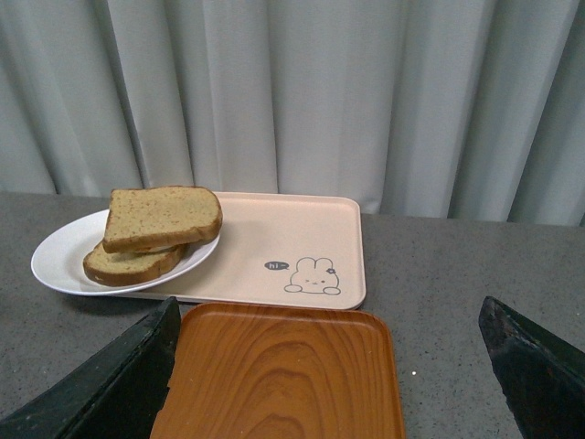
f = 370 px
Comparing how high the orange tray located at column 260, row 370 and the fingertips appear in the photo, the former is lower.
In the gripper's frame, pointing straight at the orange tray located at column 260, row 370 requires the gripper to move down.
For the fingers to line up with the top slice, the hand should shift 6.6 inches to the left.
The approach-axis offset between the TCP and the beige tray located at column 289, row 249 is 14.2 inches.
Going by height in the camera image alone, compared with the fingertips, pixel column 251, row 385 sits lower.
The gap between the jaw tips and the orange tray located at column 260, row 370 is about 11.1 inches.
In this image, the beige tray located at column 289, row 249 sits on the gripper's left.
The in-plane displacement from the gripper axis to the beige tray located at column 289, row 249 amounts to 0.6 inches to the left and 8.9 inches down.
